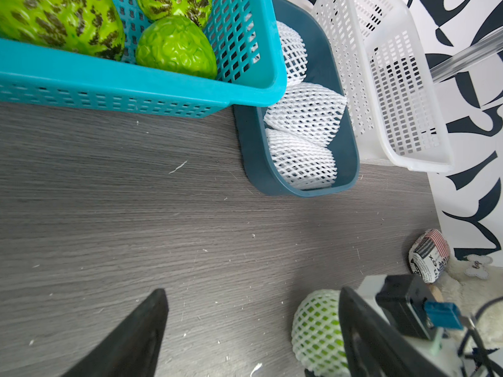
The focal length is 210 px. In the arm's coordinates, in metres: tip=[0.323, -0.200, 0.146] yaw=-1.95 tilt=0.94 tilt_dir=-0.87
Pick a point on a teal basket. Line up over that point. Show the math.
Teal basket: at (129, 83)
Going straight down, the gripper lands at: (176, 278)
Error right in the image ≈ -0.062 m
Error up in the image ≈ 0.100 m
Image right, in the arm's axes = (cos(yaw), sin(yaw)) = (cos(-1.95), sin(-1.95)) = (-0.370, -0.929)
Image up, in the arm's axes = (-sin(yaw), cos(yaw)) = (0.929, -0.370)
Move = error right × image right + error up × image up = -0.062 × (-0.370, -0.929) + 0.100 × (0.929, -0.370) = (0.116, 0.021) m
Goal = tip + move = (0.323, -0.200) + (0.116, 0.021) = (0.439, -0.179) m
Length of the move = √(0.116² + 0.021²) = 0.118 m
Lined up before moving (within 0.02 m)? 0.118 ≥ 0.02, so no
